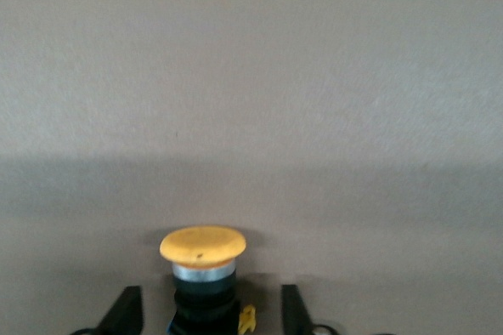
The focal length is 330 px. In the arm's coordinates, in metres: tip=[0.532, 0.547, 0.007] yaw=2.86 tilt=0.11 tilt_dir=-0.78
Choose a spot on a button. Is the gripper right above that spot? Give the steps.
Button: pixel (203, 287)
Where the gripper would land: (211, 297)
Error right in the image ≈ 0.000 m
Error up in the image ≈ 0.014 m
Image right, in the arm's axes = (cos(yaw), sin(yaw)) = (cos(2.86), sin(2.86)) = (-0.961, 0.278)
Image up, in the arm's axes = (-sin(yaw), cos(yaw)) = (-0.278, -0.961)
Move = error right × image right + error up × image up = 0.000 × (-0.961, 0.278) + 0.014 × (-0.278, -0.961) = (-0.004, -0.013) m
Goal = tip + move = (0.532, 0.547) + (-0.004, -0.013) = (0.528, 0.534) m
Length of the move = √((-0.004)² + (-0.013)²) = 0.014 m
Lined up (within 0.02 m)? 0.014 < 0.02, so yes
